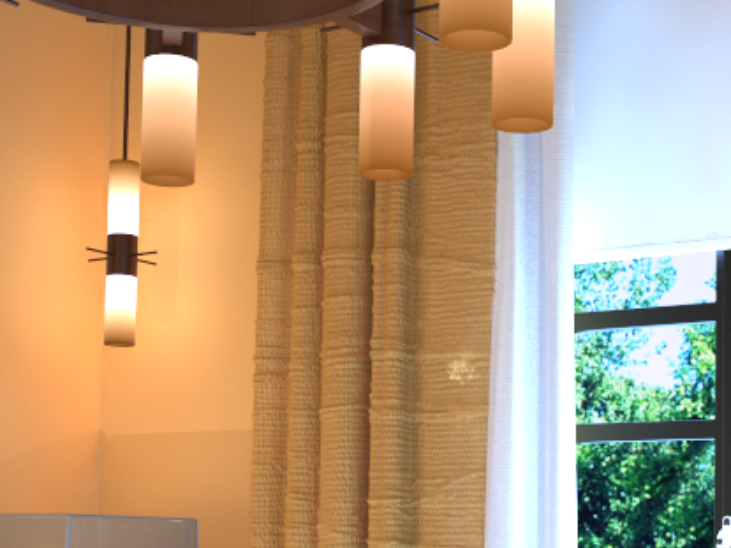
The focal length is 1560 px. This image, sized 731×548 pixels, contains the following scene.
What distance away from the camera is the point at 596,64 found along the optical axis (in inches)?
167

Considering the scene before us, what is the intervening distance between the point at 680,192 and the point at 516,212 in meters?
0.47

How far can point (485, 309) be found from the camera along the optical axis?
12.7ft

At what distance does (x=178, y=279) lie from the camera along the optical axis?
15.6 feet

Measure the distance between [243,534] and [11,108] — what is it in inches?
55.7

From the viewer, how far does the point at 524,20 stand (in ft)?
7.21

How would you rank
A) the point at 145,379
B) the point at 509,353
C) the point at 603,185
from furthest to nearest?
the point at 145,379, the point at 603,185, the point at 509,353

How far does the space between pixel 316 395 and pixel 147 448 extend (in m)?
0.82

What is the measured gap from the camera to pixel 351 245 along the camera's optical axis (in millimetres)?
4089

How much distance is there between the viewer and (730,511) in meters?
3.81

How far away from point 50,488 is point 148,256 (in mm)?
760

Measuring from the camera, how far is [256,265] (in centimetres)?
456

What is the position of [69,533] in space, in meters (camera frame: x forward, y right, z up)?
(3.89, -0.73, -0.64)

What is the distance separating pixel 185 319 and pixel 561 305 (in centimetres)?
134

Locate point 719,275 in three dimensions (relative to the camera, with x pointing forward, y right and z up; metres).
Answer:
(3.95, 0.90, 0.00)

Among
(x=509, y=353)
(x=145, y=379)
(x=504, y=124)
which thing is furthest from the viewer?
(x=145, y=379)

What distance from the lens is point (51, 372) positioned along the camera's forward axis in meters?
4.72

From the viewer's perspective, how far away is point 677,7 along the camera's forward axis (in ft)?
13.5

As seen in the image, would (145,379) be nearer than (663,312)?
No

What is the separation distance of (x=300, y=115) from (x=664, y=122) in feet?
3.17

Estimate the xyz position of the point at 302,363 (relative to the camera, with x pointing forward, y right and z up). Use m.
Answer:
(4.12, -0.17, -0.24)

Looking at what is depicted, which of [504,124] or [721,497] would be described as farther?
[721,497]
